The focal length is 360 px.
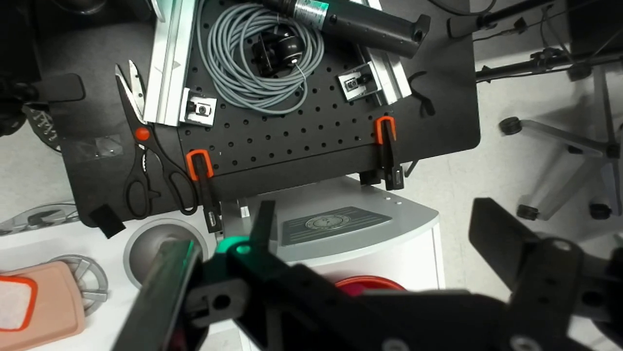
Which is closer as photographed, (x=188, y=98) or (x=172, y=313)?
(x=172, y=313)

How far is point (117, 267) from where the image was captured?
0.70m

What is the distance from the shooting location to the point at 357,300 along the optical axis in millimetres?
87

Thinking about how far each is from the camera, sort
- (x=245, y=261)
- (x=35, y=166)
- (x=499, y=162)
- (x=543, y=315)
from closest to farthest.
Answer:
(x=543, y=315), (x=245, y=261), (x=35, y=166), (x=499, y=162)

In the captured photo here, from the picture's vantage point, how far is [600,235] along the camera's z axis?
61.61 inches

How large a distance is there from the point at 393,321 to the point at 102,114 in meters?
0.47

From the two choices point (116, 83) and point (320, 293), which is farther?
point (116, 83)

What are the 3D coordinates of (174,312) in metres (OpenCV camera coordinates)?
(-0.033, 0.033, 0.086)

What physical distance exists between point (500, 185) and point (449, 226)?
27.4 centimetres

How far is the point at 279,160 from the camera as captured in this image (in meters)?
0.50

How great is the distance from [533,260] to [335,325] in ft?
0.22

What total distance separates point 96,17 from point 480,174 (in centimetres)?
137.1

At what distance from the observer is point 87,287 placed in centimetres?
68.9

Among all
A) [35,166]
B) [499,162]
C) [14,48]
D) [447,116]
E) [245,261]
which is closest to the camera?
[245,261]

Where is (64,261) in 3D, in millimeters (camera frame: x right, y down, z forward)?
(-464, 162, 675)

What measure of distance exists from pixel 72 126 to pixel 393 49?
40.2 cm

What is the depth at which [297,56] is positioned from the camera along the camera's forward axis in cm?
44.5

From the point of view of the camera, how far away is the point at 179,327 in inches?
3.39

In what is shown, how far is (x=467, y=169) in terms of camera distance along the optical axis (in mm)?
1400

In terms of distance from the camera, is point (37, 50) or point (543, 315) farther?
point (37, 50)

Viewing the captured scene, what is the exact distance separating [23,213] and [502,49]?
1.53 metres

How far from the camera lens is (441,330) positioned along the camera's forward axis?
0.273ft

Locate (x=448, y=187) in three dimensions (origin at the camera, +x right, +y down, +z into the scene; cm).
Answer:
(53.6, 4.7, 138.8)
